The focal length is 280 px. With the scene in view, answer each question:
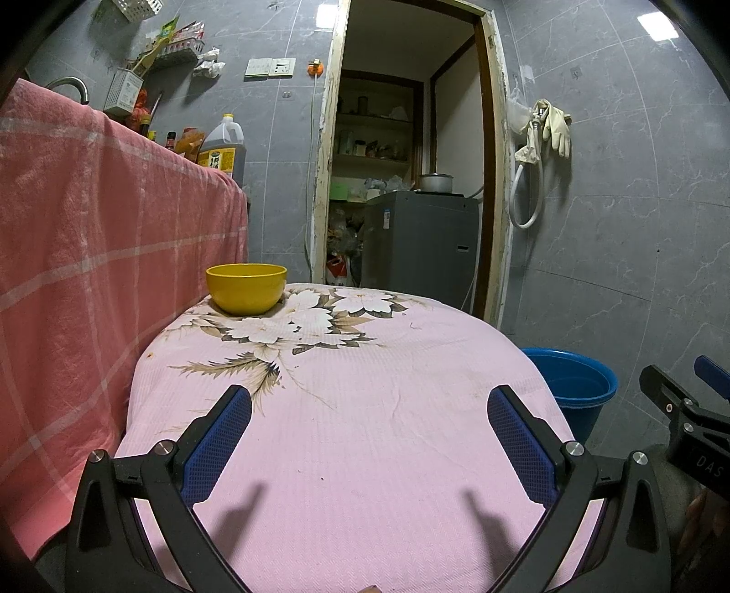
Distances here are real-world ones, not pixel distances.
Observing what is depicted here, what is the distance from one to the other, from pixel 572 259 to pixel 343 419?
961 millimetres

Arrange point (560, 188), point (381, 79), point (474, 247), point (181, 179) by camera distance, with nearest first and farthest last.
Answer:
point (181, 179) → point (560, 188) → point (474, 247) → point (381, 79)

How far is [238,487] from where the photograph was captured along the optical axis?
0.114 m

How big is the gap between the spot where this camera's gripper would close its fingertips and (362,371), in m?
0.116

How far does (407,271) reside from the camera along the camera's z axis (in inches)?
51.85

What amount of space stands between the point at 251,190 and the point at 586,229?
3.588 ft

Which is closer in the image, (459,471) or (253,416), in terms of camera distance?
(459,471)

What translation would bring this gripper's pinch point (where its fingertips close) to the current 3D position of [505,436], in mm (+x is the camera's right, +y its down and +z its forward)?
(55, 16, -39)

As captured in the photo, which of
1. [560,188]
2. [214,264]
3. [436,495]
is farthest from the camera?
[560,188]

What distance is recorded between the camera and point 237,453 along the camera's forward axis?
0.457 ft

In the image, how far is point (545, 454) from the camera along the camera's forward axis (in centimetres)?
6.3

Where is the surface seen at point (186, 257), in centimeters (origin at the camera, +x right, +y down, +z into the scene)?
(-27.4, -7.6, 35.9)

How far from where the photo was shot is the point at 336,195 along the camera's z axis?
1890 millimetres

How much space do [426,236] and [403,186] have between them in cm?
105.0

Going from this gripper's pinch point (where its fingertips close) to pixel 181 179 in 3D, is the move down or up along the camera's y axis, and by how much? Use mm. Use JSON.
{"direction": "up", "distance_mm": 212}

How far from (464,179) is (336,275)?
101.1cm

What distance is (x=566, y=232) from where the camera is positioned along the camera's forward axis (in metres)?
0.780

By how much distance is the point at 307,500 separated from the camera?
0.376ft

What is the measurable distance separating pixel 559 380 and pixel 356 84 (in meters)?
2.426

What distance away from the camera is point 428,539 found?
9.3 cm

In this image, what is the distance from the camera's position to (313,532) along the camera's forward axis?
3.76 inches

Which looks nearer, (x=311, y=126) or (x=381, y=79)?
(x=311, y=126)

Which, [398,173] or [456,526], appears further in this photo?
[398,173]

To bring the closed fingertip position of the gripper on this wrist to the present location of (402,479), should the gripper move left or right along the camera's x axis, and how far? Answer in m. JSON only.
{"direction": "right", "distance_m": 0.020}

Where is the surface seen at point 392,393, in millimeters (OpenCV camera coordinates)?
(21, 69, 216)

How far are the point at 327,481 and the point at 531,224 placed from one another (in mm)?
1071

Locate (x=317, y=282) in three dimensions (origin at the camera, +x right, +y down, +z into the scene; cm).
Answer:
(-15.9, -8.2, 89.6)
